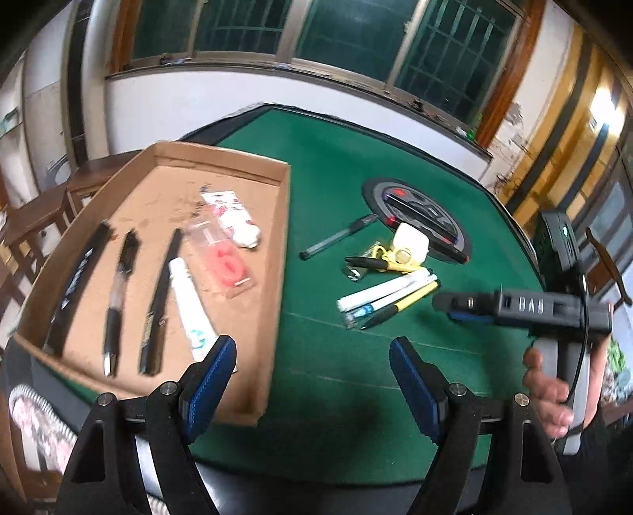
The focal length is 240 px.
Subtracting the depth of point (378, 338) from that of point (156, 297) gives -5.0 centimetres.
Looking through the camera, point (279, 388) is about 16.1 centimetres away.
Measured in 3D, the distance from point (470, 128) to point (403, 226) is 144.7 centimetres.
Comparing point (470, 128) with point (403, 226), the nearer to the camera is point (403, 226).
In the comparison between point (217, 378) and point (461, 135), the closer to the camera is point (217, 378).
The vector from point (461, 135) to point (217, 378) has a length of 160.1 centimetres.
